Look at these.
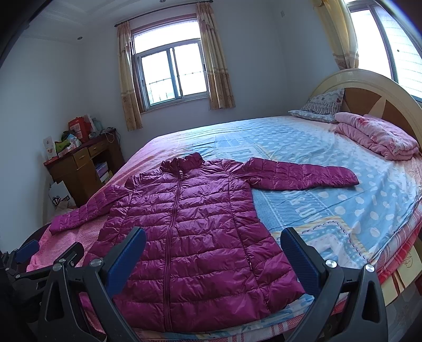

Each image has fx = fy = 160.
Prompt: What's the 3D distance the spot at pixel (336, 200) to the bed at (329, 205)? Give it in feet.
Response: around 0.1 feet

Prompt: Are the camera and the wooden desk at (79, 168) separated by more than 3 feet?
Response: yes

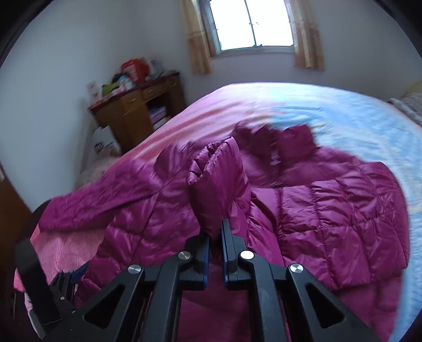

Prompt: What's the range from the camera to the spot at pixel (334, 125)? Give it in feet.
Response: around 1.1 feet

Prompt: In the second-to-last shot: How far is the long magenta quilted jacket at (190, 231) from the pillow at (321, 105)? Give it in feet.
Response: around 5.6 feet

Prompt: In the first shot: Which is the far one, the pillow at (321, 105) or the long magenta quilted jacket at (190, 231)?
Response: the pillow

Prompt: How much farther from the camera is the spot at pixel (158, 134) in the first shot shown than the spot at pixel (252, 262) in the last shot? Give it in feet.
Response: 7.3 feet

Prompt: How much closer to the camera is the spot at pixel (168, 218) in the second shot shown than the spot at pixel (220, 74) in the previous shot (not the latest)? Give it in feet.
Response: 5.6 feet

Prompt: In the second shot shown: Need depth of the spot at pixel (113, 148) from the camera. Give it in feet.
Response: around 5.1 feet

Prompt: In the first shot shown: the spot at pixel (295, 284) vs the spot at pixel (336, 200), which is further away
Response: the spot at pixel (336, 200)

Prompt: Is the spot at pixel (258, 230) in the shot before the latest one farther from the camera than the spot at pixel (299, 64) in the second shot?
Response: no

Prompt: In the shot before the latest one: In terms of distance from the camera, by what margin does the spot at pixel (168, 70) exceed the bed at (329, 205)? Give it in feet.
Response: around 5.5 feet

